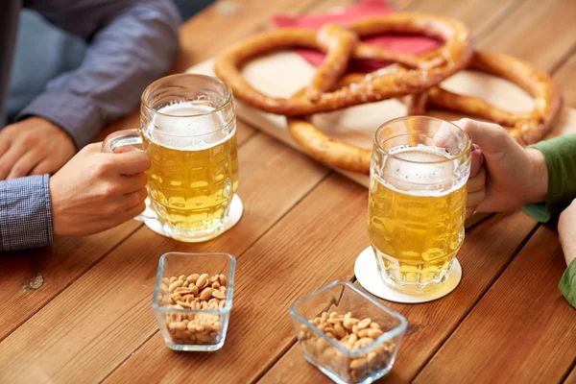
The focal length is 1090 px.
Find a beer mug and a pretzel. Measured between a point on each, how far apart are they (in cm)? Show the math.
Beer mug: pixel (418, 201), depth ≈ 89.6 cm
Pretzel: pixel (342, 56), depth ≈ 125.0 cm
Gap in the image plane ≈ 17.0 cm
Depth gap = 125.0 - 89.6 = 35.4 cm
Straight-line distance = √(gap in the image plane² + depth gap²) = √(17.0² + 35.4²) = 39.3 cm
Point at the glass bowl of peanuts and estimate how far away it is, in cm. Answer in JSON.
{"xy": [194, 300], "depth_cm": 92.3}
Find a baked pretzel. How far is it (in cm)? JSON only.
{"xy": [452, 102], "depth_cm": 120.0}
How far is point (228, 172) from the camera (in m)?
1.015
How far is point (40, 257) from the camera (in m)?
1.026
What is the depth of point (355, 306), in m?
0.910
